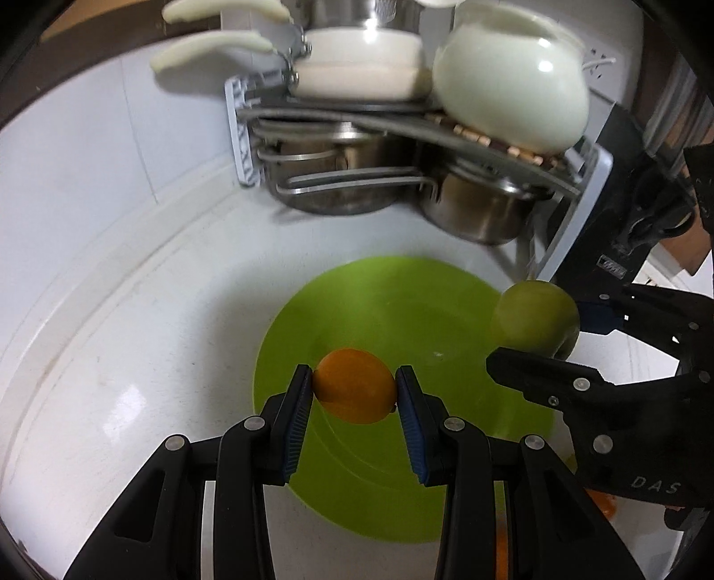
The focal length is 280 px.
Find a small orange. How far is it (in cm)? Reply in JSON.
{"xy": [355, 387], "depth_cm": 10.7}
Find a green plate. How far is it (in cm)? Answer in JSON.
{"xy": [422, 312], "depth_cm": 22.5}
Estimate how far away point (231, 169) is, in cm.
32.5
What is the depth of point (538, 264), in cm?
23.2
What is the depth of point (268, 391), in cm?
16.4
